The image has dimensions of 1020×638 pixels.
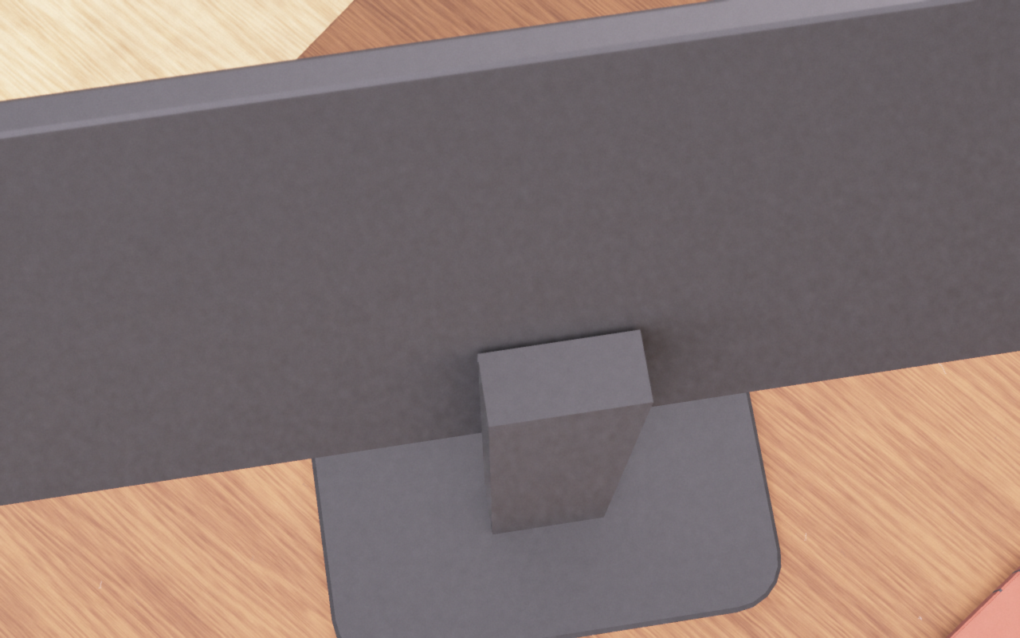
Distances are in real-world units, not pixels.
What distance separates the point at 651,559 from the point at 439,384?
0.248 m

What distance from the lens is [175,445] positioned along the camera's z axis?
0.623 m

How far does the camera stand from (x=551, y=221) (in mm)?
431

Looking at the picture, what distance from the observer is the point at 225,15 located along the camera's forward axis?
72.20 inches

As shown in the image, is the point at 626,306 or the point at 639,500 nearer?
the point at 626,306

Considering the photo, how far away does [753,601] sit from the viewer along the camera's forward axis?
0.799m

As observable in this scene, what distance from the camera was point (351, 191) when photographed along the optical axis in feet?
1.266

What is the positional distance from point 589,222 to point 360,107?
112 mm

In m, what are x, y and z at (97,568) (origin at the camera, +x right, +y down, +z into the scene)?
(-0.202, 0.122, 0.811)

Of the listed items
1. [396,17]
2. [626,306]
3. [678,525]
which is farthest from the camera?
[396,17]

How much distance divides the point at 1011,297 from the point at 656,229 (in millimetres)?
207

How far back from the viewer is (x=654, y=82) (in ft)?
1.148

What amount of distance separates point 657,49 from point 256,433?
1.090 ft

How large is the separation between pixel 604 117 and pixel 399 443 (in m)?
0.342

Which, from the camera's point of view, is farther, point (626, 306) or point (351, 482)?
point (351, 482)

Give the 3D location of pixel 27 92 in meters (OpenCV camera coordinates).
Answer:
(-0.526, -0.246, 1.809)

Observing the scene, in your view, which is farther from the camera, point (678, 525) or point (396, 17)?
point (396, 17)

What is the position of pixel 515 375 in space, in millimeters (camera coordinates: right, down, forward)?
(2, 19, 550)

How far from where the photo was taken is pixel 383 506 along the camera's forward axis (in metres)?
0.809

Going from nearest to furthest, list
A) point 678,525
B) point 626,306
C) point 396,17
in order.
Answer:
point 626,306, point 678,525, point 396,17

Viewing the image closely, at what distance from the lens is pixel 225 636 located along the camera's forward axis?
80.3 centimetres

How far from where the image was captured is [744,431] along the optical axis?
0.820 meters

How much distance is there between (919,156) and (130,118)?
20.6cm
